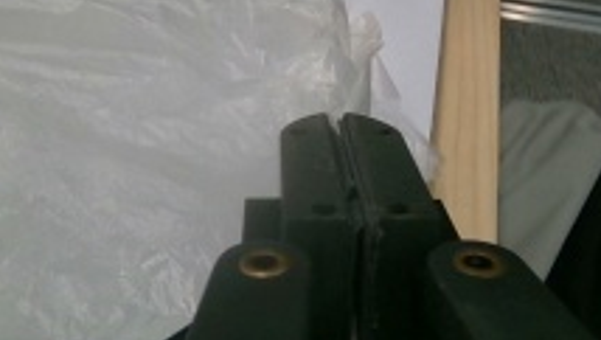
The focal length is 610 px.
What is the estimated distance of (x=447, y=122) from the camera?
21.6cm

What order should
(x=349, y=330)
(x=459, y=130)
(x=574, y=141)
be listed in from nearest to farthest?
(x=349, y=330) < (x=459, y=130) < (x=574, y=141)

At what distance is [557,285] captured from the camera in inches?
10.79

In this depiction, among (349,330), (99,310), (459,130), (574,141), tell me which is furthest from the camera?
(574,141)

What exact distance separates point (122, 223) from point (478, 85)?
0.448ft

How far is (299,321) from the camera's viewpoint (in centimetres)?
6.3

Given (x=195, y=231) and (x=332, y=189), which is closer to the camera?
(x=332, y=189)

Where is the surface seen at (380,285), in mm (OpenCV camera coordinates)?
(10, 15, 81)

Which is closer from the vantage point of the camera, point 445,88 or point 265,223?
point 265,223

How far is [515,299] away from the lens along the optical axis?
6.7 centimetres

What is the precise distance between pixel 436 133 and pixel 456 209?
3.0 centimetres

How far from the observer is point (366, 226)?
8.1 cm

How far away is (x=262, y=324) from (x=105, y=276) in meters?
0.126

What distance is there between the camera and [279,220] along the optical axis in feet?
0.300

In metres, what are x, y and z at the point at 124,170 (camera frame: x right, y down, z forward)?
(-0.055, 0.000, 0.191)

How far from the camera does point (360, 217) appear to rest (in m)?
0.084

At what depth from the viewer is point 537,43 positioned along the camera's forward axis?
1169 mm

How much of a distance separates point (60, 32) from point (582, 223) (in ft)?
0.799

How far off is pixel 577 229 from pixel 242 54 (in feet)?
0.596

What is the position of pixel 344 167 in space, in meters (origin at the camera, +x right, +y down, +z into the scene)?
(0.007, -0.001, 0.097)

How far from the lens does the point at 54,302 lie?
174 millimetres
